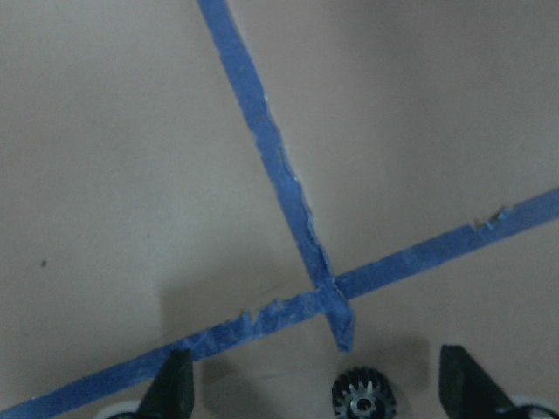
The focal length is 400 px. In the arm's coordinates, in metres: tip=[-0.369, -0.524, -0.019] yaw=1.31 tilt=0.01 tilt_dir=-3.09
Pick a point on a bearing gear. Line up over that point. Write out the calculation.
Bearing gear: at (362, 397)
Spot straight below the gripper: (313, 356)
Error right in the picture: about 0.017 m
Error up in the picture: about -0.008 m
Picture right, in the arm's axes = (cos(yaw), sin(yaw)) = (cos(1.31), sin(1.31)) = (0.258, 0.966)
Picture up, in the arm's axes = (-sin(yaw), cos(yaw)) = (-0.966, 0.258)
Move = error right * picture right + error up * picture up = 0.017 * (0.258, 0.966) + (-0.008) * (-0.966, 0.258) = (0.012, 0.014) m
Goal = tip + move = (-0.369, -0.524) + (0.012, 0.014) = (-0.357, -0.510) m
Length of the move = sqrt(0.012^2 + 0.014^2) = 0.018 m
Lined up before moving (within 0.02 m)? 0.018 < 0.02, so yes
